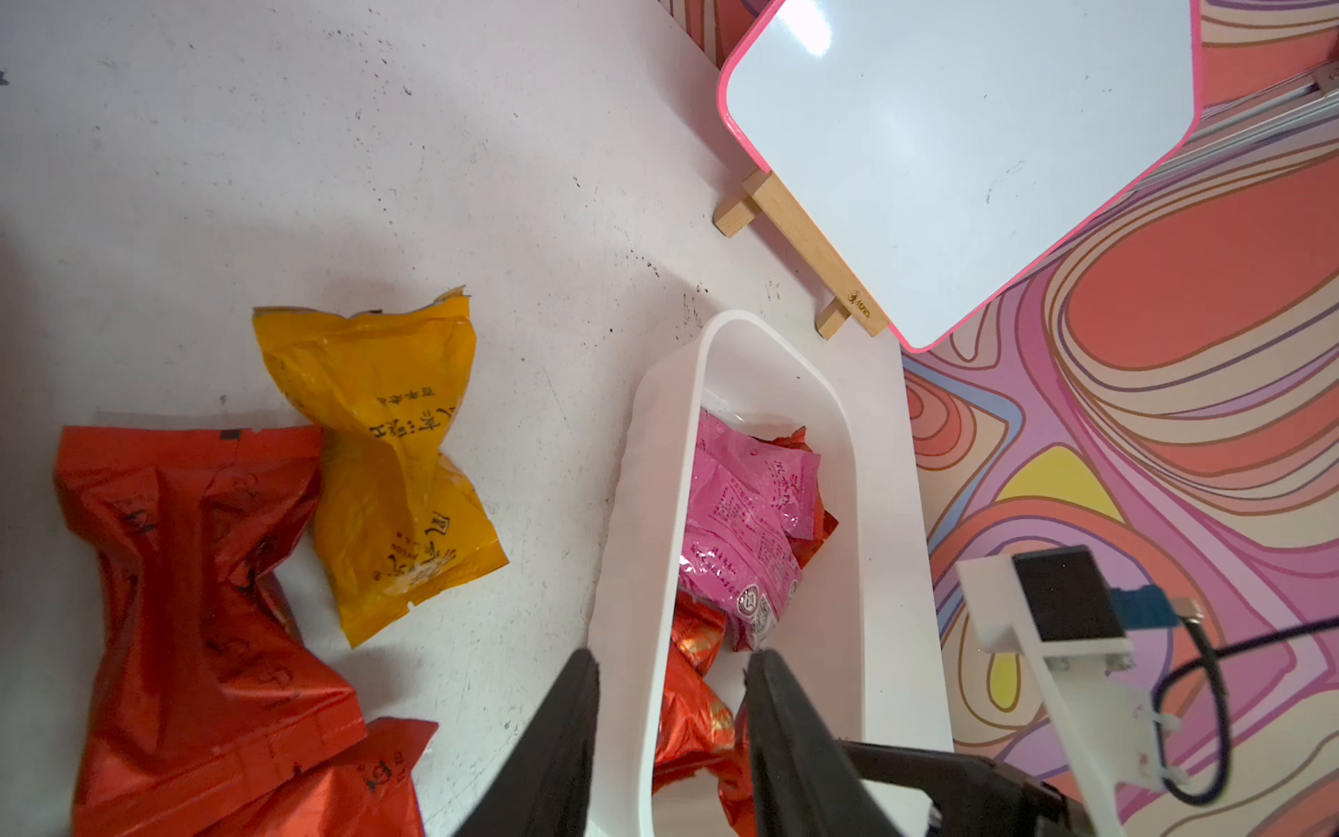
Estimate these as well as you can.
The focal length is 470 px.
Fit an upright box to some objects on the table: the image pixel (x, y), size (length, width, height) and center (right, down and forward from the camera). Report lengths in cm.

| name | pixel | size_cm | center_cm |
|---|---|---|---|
| yellow snack packet | [397, 525] | [8.9, 5.1, 5.6] | [-9.0, 1.5, 15.4] |

